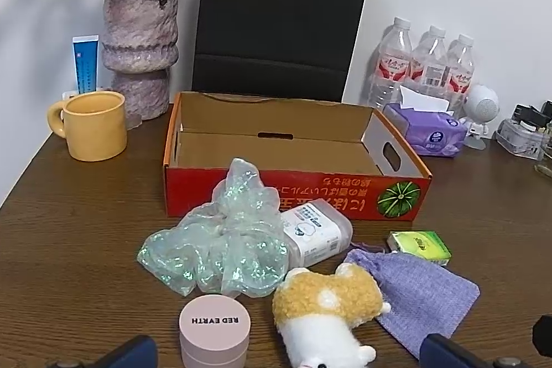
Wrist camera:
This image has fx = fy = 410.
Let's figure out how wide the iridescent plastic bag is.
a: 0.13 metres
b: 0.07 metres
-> a
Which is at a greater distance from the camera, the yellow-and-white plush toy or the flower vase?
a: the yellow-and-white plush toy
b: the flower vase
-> b
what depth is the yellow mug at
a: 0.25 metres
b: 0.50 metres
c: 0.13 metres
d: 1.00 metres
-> b
